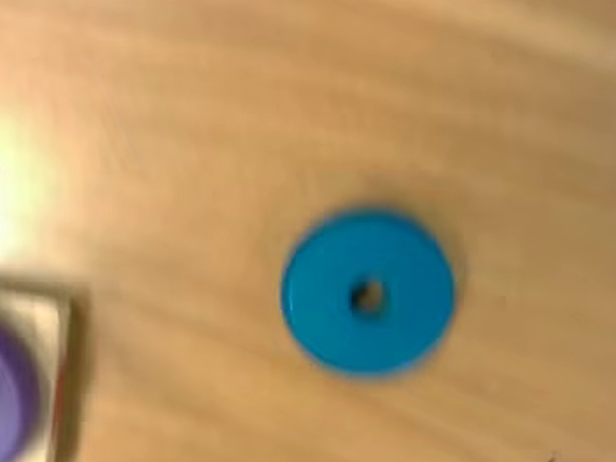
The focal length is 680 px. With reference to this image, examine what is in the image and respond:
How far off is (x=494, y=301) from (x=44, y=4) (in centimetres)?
21.9

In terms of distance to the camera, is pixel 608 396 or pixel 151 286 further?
pixel 608 396

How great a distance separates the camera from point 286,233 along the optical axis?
28.2 centimetres

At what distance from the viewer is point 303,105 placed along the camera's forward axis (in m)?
0.28

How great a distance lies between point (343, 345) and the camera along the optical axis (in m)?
0.27

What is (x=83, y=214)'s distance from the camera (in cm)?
27.4

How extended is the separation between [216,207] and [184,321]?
0.05 m

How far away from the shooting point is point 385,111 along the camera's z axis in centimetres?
27.9

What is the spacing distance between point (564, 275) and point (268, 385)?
0.422 feet

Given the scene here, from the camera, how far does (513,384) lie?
29.8 centimetres

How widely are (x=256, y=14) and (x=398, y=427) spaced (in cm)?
18.1

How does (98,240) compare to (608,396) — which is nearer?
(98,240)

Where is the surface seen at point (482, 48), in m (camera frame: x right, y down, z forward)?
(0.066, -0.071, 0.278)

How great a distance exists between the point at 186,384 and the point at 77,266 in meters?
0.07

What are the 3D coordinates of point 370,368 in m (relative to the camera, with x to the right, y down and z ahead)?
(0.024, 0.054, 0.271)

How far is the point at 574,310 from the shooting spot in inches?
11.63

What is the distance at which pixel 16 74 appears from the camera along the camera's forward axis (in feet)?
0.87

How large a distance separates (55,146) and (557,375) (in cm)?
22.9

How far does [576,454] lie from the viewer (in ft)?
1.00

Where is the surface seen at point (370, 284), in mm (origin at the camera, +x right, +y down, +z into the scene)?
(24, 21, 276)
